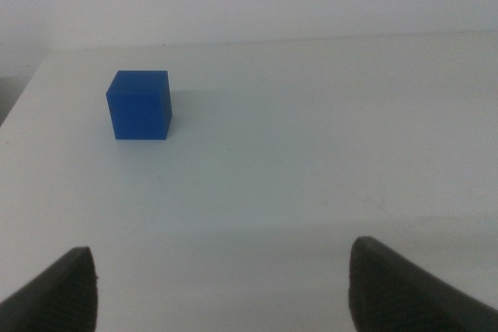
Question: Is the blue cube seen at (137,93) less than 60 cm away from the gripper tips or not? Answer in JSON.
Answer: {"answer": true}

